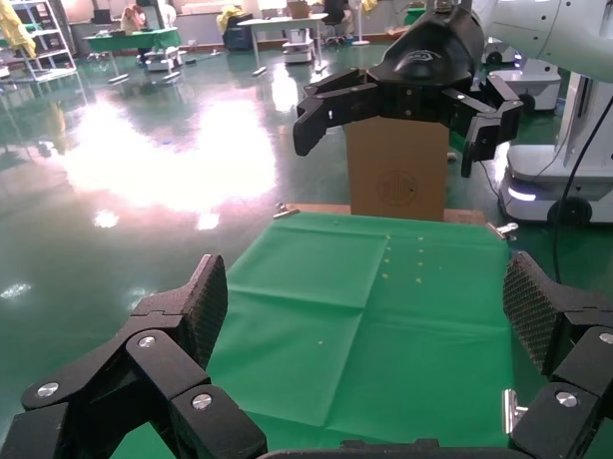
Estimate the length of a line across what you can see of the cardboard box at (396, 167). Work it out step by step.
Actual size ≈ 38.7 cm
Edge pixels: (348, 164), (446, 172)
Apparent size = √((446 − 348)² + (172 − 164)²) = 98 px
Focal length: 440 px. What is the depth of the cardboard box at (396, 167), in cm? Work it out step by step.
Depth = focal length × actual size ÷ apparent size = 440 × 38.7 ÷ 98 = 173.8 cm
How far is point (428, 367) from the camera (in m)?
0.704
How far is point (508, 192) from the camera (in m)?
2.224
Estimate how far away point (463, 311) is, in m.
0.810
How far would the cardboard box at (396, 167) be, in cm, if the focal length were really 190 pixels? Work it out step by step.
Depth = focal length × actual size ÷ apparent size = 190 × 38.7 ÷ 98 = 75.0 cm
